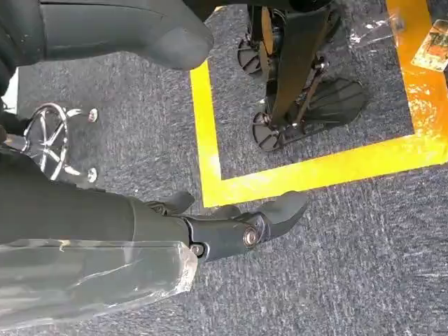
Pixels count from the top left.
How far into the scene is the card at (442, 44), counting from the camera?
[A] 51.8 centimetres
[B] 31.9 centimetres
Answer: [A]
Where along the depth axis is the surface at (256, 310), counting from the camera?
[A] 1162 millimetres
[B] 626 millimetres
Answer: [B]
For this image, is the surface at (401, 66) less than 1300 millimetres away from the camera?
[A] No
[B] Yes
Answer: [B]
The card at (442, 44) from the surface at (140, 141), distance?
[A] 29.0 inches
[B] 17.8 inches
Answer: [A]
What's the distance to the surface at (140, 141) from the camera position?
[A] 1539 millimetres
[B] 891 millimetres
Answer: [B]
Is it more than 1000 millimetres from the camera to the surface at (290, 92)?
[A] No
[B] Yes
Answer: [A]
